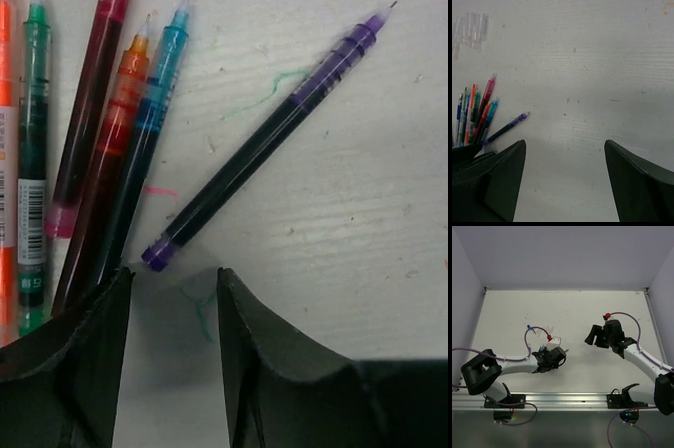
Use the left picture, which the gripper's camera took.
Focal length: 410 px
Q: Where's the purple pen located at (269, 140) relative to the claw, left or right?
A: right
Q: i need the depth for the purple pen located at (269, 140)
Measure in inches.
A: 5.6
